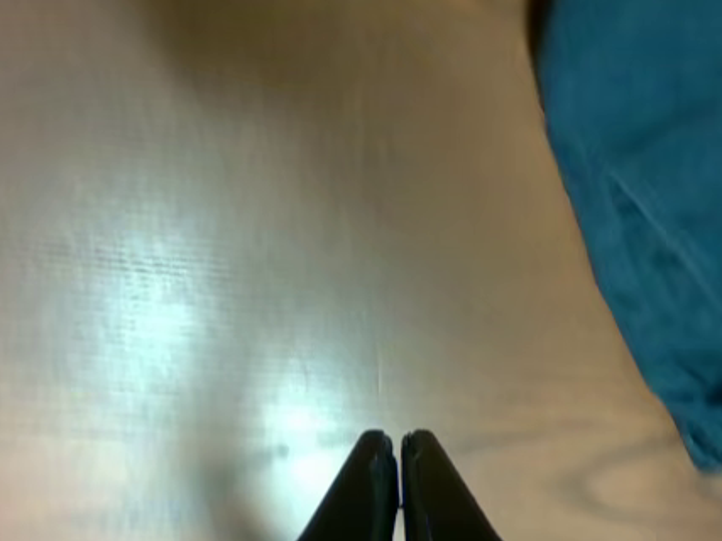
Between pixel (628, 521) and pixel (48, 308), the one more in the foreground is pixel (48, 308).
Depth-wise, pixel (0, 333) exceeds pixel (60, 34) by 2.8 cm.
Relative to the camera, pixel (472, 53) sits at a depth of 20.0 cm.
Along the camera's viewing axis, pixel (651, 448) is 30.0 cm out.
Seen from the camera, pixel (531, 504) lies at a depth of 29.2 cm.
